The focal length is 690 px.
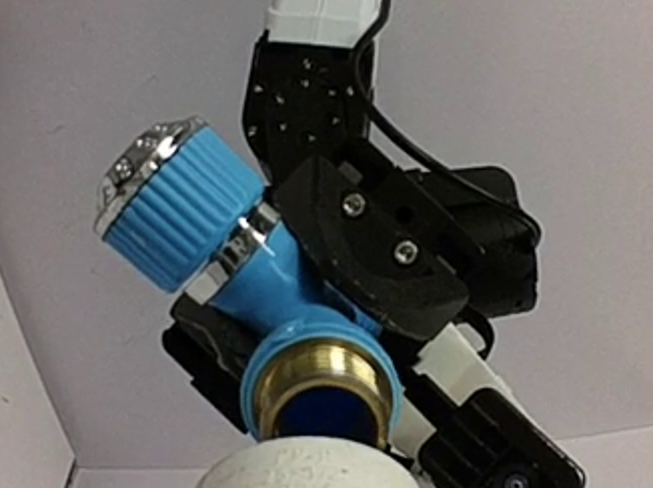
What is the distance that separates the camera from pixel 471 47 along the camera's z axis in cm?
65.9

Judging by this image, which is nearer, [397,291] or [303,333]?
[303,333]

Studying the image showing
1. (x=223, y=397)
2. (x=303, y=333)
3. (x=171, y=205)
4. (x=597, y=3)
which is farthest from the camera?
(x=597, y=3)

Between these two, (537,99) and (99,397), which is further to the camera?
(99,397)

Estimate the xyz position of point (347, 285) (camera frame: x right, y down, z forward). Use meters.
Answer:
(0.005, 0.010, 0.172)

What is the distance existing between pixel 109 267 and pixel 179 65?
26.0 cm

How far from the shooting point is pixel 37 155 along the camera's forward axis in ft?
2.323

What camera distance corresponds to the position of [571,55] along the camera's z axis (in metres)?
0.664

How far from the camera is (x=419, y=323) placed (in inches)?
7.55

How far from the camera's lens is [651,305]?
831 mm

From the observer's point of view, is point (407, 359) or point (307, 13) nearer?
point (407, 359)

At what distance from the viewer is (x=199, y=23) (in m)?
0.643

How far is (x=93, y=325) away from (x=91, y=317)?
12mm

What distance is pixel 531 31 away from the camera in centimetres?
65.2

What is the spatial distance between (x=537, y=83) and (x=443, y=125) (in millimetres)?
109

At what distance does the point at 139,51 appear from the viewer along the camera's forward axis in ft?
2.150

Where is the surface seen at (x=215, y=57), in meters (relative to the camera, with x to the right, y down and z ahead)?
(-0.111, -0.185, 0.661)

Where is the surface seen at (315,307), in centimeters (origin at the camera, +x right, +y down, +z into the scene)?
(-0.2, 1.4, 15.5)

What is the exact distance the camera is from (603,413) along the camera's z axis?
0.927 metres

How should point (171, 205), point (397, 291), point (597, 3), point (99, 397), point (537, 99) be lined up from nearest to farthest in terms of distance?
1. point (171, 205)
2. point (397, 291)
3. point (597, 3)
4. point (537, 99)
5. point (99, 397)

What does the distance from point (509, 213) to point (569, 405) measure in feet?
2.314

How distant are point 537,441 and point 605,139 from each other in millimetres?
586

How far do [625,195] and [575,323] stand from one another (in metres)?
0.185
